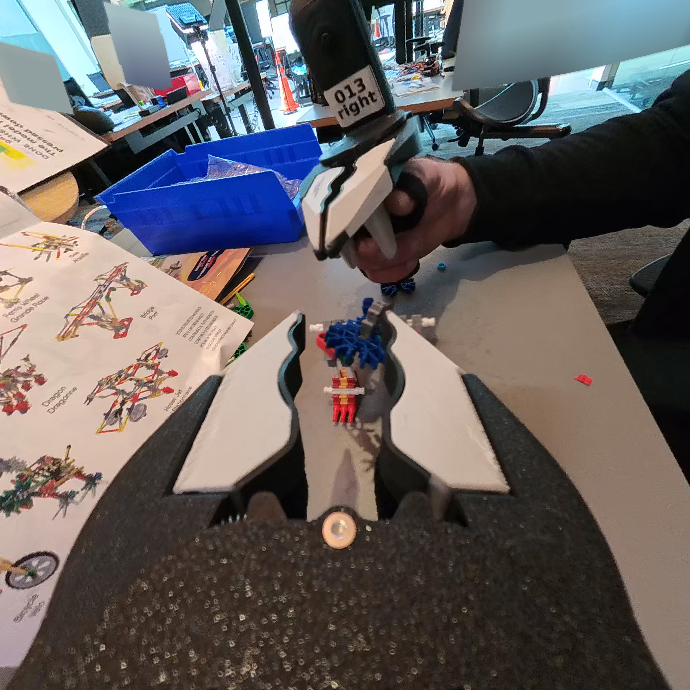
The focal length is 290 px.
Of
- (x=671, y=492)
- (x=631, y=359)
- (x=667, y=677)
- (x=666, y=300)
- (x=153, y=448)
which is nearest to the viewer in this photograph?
(x=153, y=448)

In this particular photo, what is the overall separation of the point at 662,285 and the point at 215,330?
0.409m

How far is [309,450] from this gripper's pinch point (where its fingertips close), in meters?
0.121

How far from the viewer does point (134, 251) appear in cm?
53.0

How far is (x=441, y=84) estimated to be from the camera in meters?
1.395

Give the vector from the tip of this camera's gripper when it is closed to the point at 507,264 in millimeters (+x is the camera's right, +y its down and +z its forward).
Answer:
(181, -74, 170)

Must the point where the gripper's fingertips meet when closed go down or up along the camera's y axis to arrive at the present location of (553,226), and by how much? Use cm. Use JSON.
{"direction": "up", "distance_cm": 10.6}

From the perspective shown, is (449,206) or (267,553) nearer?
(267,553)

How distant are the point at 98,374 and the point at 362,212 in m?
0.160

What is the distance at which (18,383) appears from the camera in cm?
12.8

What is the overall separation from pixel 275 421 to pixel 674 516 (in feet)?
0.755

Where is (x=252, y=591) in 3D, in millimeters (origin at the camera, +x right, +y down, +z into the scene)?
(-14, 37, 44)

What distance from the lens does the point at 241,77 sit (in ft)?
9.519

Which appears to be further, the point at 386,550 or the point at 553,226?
the point at 553,226

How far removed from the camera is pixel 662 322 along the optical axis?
0.280 m

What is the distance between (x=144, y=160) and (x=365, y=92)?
2448 millimetres

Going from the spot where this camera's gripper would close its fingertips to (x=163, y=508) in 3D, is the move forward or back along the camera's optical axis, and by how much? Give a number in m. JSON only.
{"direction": "back", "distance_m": 0.093}

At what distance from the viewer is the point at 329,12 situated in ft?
0.585

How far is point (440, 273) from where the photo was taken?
1.090ft

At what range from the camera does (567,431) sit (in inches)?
7.83

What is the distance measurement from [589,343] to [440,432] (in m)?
0.245

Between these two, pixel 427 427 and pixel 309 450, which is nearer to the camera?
pixel 427 427

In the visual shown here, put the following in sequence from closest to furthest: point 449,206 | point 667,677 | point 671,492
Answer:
point 667,677 → point 671,492 → point 449,206

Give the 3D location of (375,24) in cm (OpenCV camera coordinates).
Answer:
(30.8, -328.6, 296.9)

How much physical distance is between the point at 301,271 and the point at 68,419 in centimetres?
29.3

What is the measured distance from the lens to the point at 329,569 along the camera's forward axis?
47 millimetres

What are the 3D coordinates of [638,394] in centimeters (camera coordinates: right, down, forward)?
(21.0, 3.5, 20.7)
